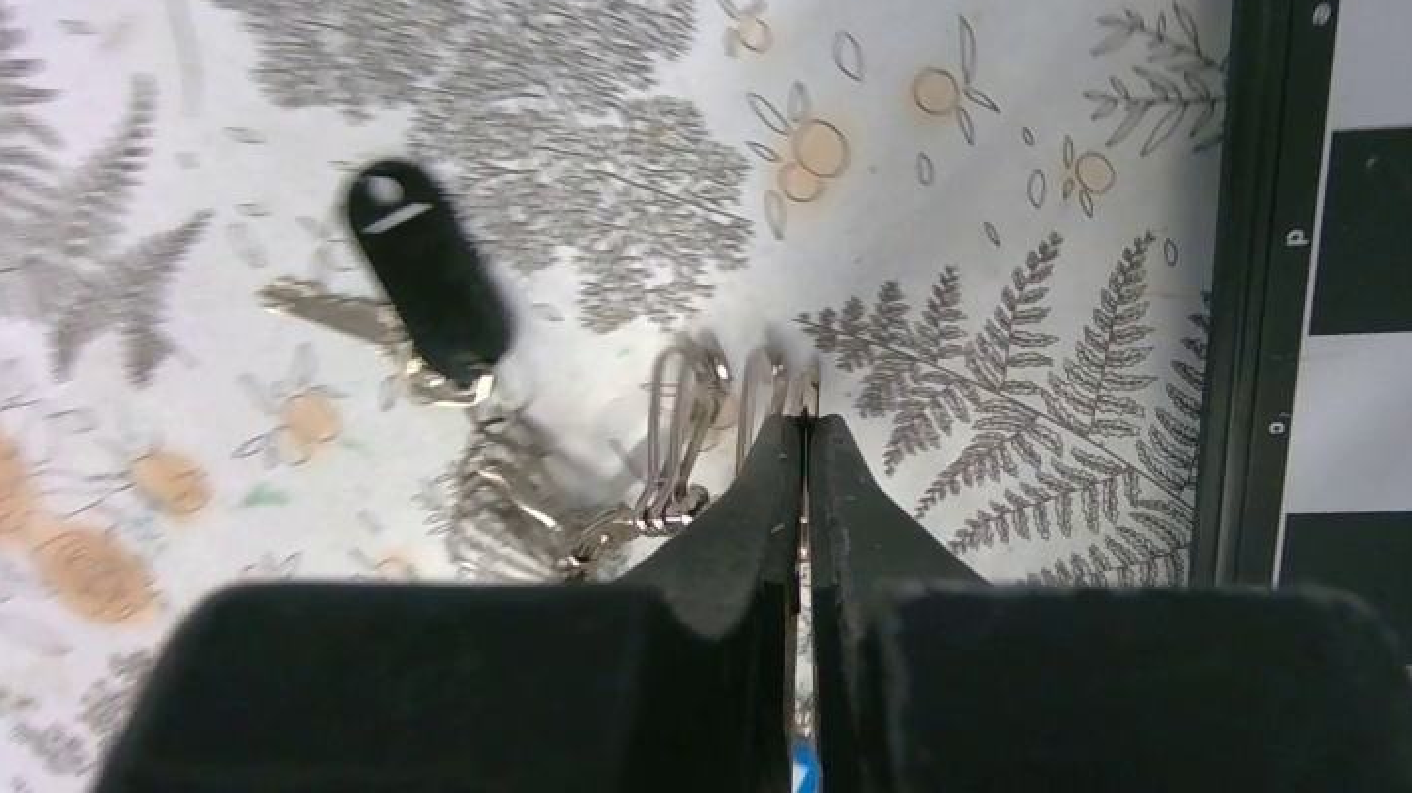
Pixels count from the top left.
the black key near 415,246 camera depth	7 inches
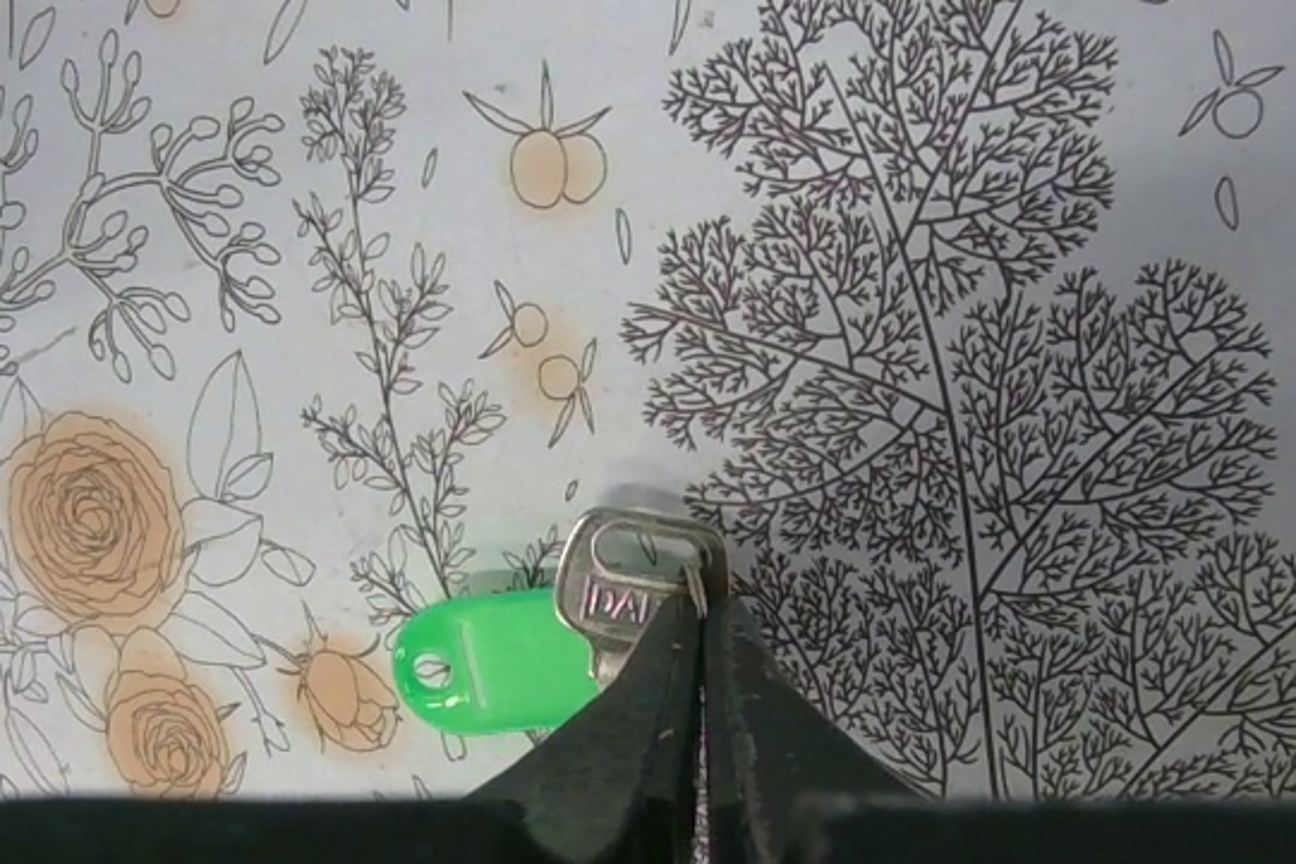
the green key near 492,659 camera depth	6 inches
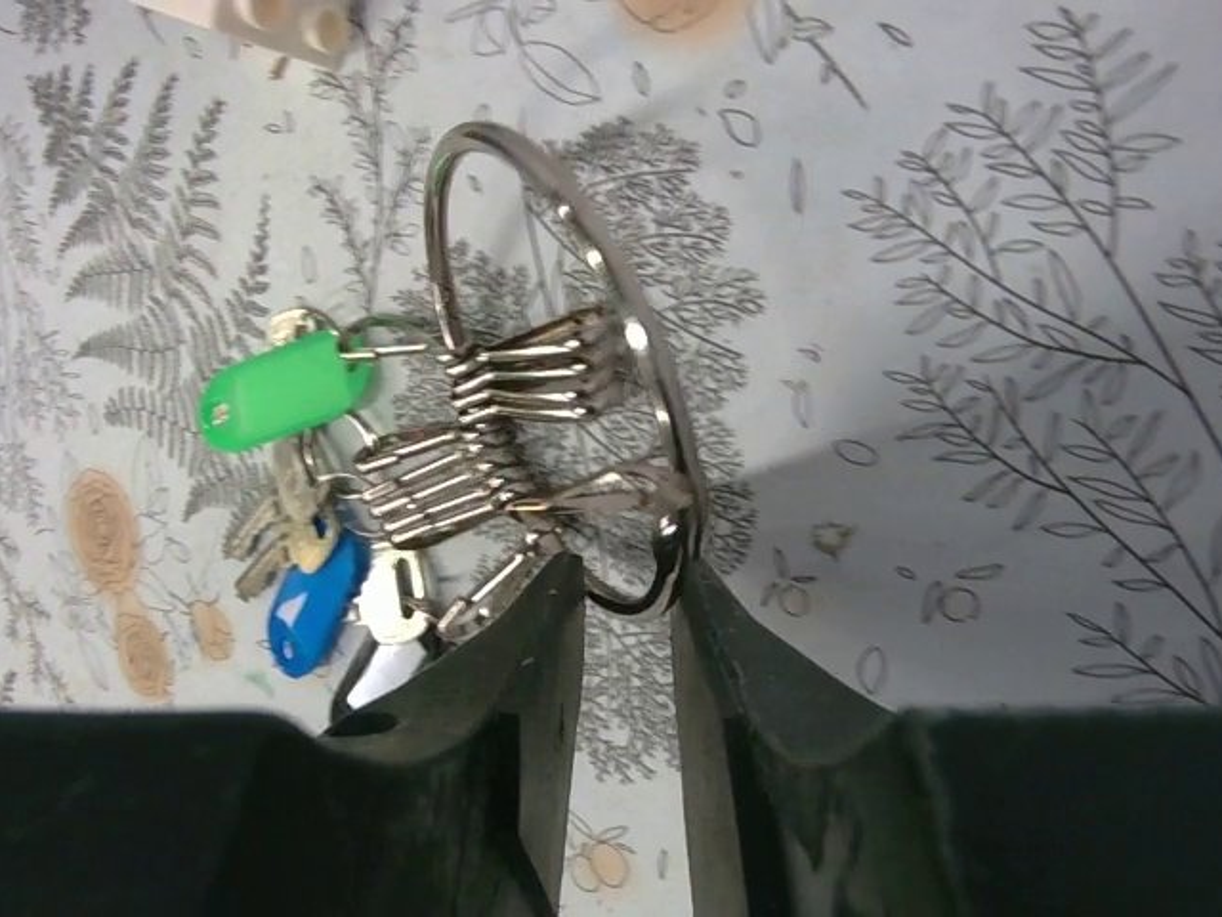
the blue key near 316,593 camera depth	8 inches
